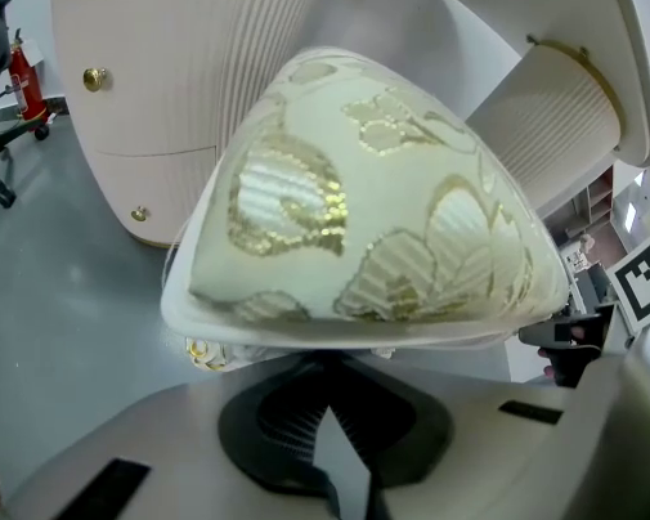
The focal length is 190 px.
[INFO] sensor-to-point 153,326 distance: 12 inches
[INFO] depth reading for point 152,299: 12 inches
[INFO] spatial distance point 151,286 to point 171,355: 6 inches
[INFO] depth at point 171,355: 12 inches
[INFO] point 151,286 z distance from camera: 13 inches
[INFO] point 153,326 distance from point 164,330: 1 inch
